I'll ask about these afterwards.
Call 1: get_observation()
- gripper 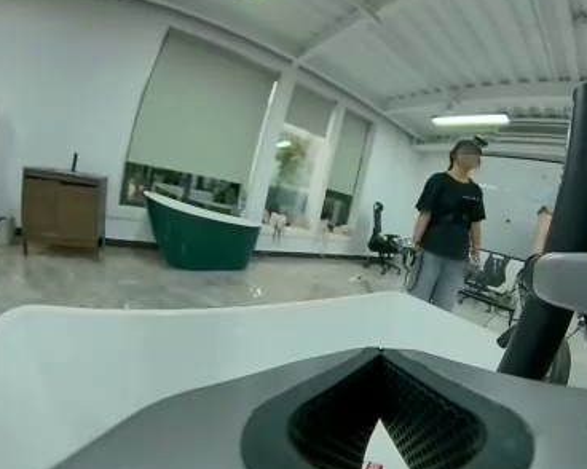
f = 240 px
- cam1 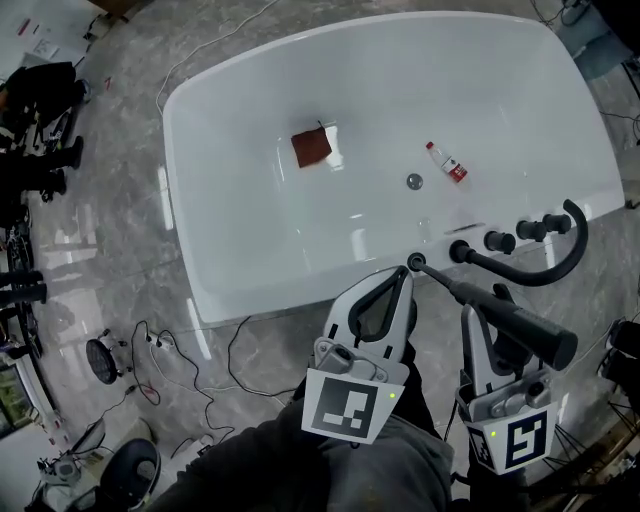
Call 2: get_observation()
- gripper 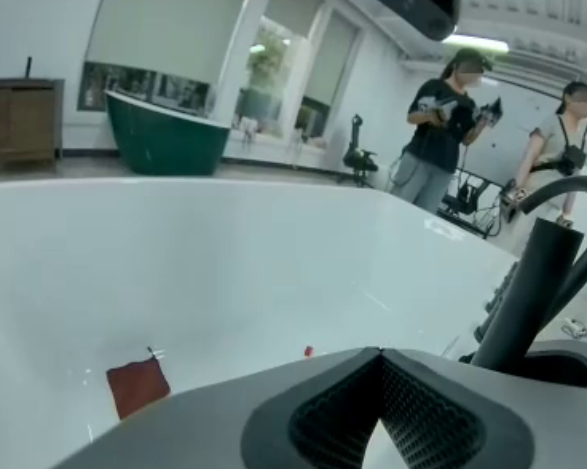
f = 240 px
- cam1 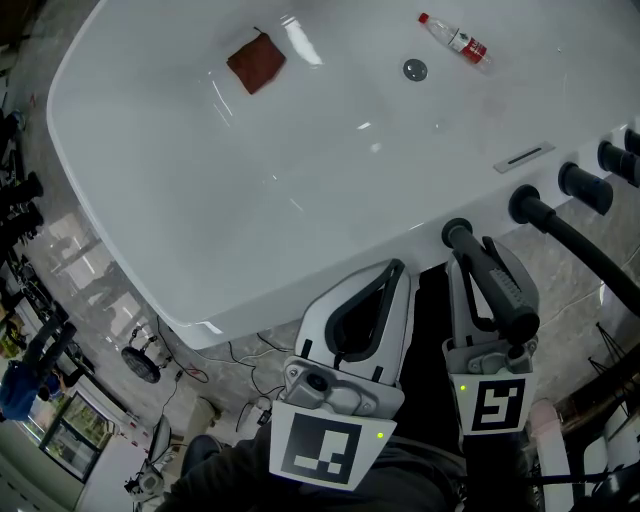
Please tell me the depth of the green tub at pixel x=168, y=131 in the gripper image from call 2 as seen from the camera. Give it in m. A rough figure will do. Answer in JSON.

{"value_m": 2.0}

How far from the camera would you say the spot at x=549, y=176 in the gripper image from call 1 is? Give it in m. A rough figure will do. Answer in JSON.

{"value_m": 1.1}

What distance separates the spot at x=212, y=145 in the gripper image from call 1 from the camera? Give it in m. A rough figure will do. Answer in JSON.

{"value_m": 3.0}

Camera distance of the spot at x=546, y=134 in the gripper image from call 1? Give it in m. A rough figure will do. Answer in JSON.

{"value_m": 1.9}

